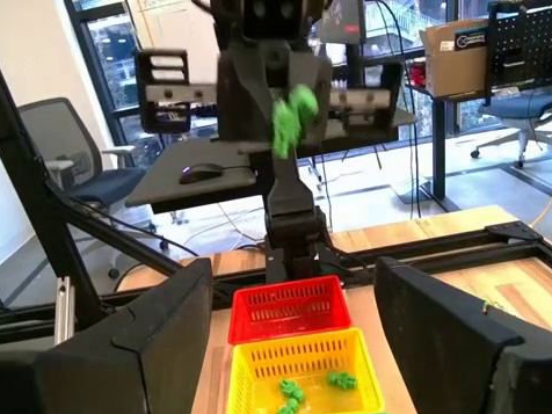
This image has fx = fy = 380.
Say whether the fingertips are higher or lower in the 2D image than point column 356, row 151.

Lower.

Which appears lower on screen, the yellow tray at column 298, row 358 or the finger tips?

The yellow tray at column 298, row 358.

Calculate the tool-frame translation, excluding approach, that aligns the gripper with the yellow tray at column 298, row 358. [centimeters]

Right: 3.2cm, down: 27.4cm.

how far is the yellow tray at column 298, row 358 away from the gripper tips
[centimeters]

About 38.2cm.

